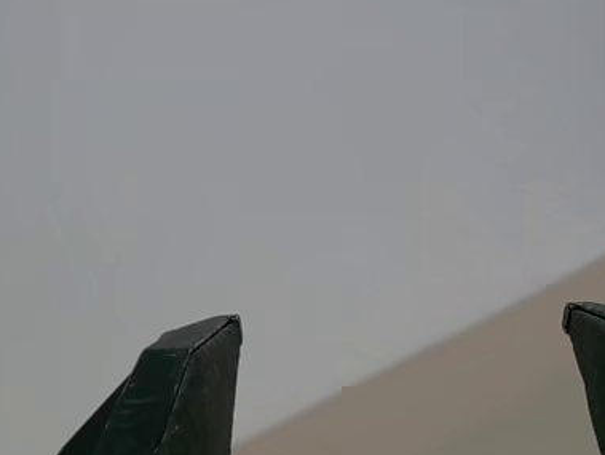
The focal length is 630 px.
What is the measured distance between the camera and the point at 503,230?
789mm

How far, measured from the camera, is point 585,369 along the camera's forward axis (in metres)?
0.098

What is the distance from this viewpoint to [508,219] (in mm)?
790

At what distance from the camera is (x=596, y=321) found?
92 millimetres

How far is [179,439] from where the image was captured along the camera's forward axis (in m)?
0.069
